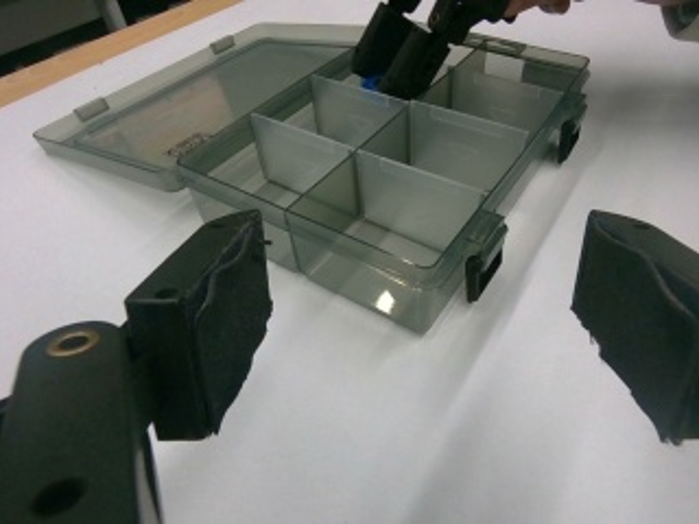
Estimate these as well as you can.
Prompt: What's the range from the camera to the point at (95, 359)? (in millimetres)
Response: ~72 mm

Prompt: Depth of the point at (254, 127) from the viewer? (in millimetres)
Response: ~244 mm

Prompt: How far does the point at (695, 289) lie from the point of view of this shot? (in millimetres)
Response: ~69 mm

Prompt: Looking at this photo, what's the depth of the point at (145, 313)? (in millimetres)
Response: ~75 mm

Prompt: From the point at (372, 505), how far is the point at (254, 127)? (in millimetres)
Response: ~182 mm

